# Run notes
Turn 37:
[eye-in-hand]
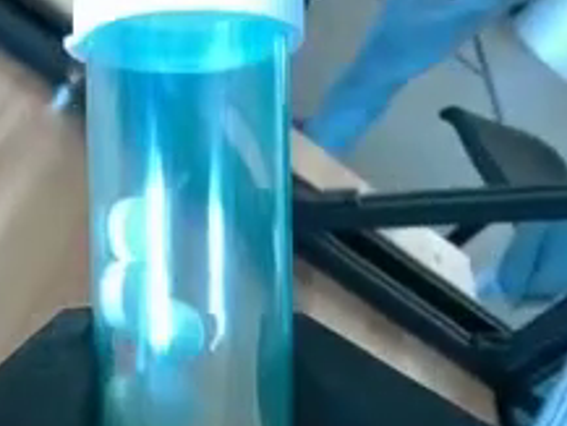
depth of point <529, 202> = 63 cm
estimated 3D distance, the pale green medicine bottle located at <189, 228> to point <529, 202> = 56 cm
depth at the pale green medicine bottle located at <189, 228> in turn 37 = 9 cm
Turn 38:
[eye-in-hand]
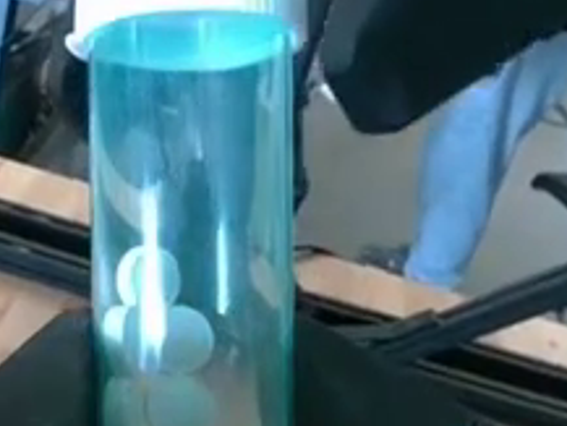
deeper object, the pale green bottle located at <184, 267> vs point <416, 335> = point <416, 335>
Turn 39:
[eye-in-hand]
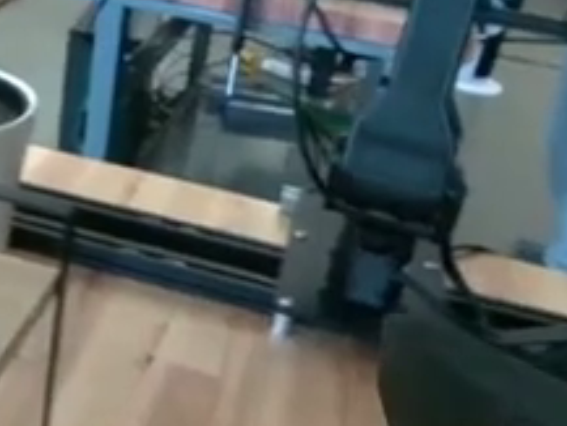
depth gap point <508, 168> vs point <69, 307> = 240 cm
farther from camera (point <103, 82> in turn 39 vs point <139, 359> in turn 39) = point <103, 82> in turn 39
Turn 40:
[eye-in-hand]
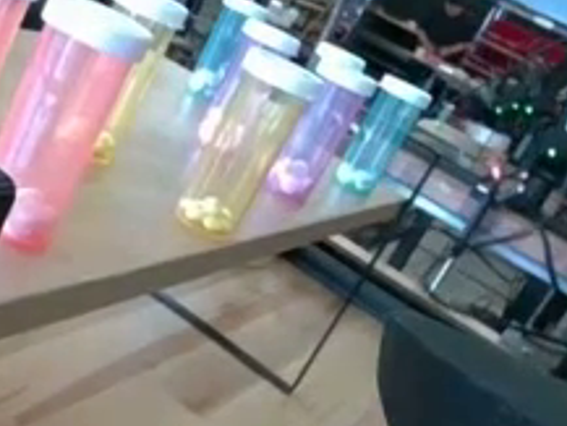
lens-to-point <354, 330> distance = 72 cm
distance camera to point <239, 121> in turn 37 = 9 cm
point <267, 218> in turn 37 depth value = 10 cm
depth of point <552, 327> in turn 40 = 79 cm
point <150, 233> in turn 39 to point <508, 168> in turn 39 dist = 246 cm
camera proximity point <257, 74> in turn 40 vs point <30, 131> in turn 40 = point <30, 131> in turn 40
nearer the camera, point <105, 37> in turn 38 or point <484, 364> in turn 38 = point <105, 37> in turn 38
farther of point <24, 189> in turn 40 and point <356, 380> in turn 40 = point <356, 380> in turn 40
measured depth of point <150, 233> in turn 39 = 69 cm
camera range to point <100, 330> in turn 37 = 9 cm
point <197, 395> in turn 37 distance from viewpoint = 9 cm
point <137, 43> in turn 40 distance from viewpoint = 19 cm
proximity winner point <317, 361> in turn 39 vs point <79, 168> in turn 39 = point <317, 361> in turn 39
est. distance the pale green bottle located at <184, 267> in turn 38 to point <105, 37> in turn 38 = 3 cm
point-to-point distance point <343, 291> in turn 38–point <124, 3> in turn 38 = 66 cm
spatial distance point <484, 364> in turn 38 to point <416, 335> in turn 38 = 8 cm
